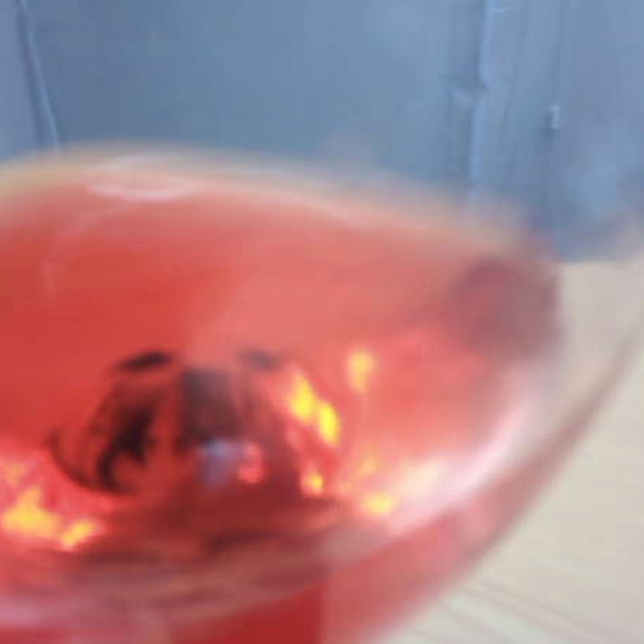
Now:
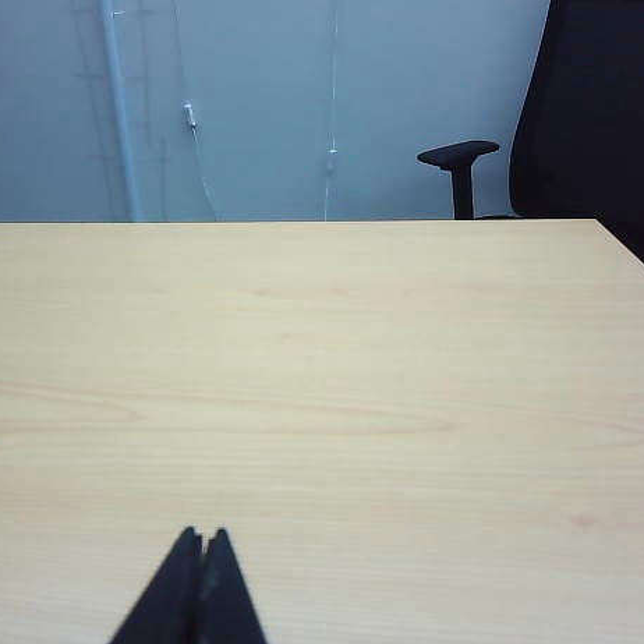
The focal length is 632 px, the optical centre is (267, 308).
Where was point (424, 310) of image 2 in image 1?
out of view
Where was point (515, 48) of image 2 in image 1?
out of view
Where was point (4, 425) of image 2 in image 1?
out of view
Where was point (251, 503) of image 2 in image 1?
out of view
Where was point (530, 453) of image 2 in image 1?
out of view
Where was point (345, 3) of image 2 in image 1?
out of view
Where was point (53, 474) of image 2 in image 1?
out of view
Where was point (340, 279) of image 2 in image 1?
out of view
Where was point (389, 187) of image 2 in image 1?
out of view
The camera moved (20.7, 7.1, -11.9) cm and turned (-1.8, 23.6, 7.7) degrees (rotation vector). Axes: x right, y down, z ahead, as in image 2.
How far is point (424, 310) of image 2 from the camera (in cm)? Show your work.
Same point in image 1: out of view, so can't triangulate
Depth by eye ≈ 51.6 cm
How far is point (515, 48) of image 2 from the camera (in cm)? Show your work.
Same point in image 1: out of view, so can't triangulate
Depth by eye ≈ 165.8 cm
